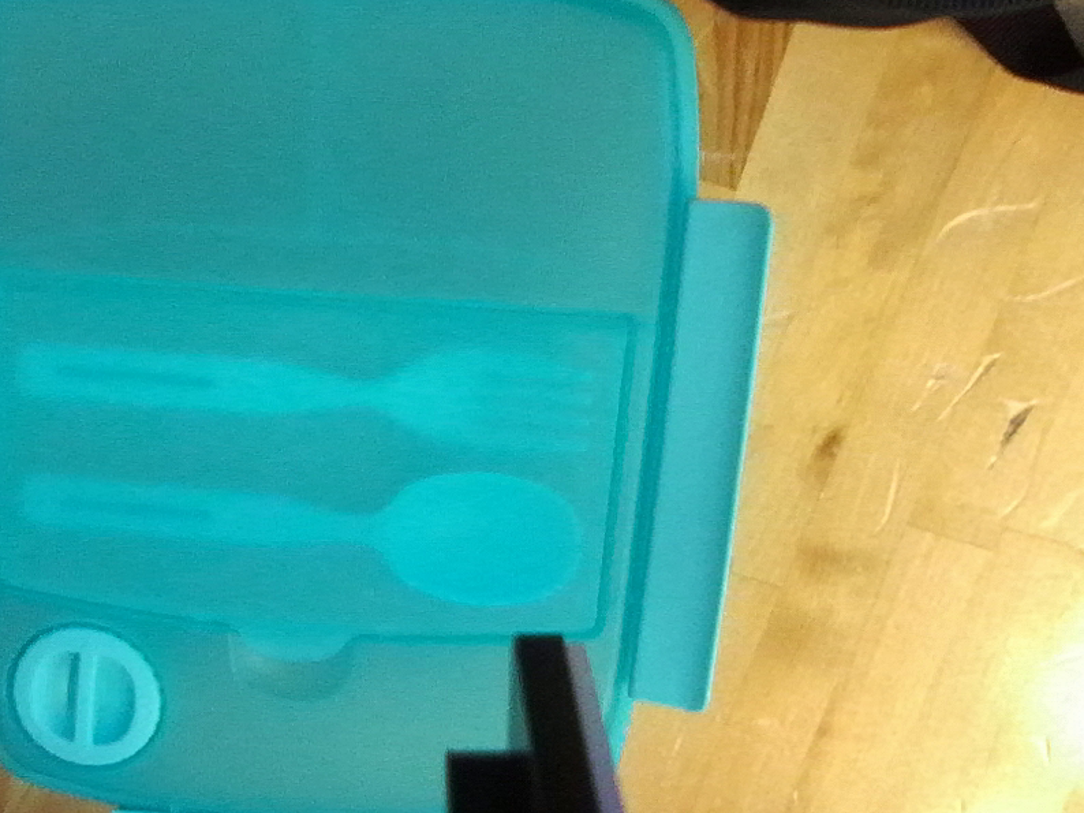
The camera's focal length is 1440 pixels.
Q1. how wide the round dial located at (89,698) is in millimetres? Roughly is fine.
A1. 42 millimeters

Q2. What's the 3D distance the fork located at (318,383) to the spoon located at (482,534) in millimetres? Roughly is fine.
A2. 57 millimeters

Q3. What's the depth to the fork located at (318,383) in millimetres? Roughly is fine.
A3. 361 millimeters

